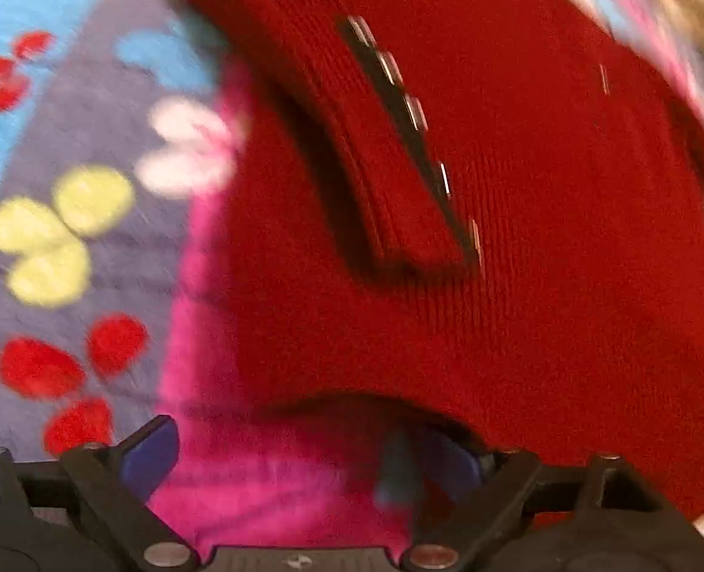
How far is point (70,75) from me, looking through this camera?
approximately 0.186 meters
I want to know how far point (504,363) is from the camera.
approximately 0.201 meters
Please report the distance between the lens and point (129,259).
approximately 0.168 meters
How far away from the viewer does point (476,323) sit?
approximately 0.201 meters
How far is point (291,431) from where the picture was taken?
approximately 0.168 meters
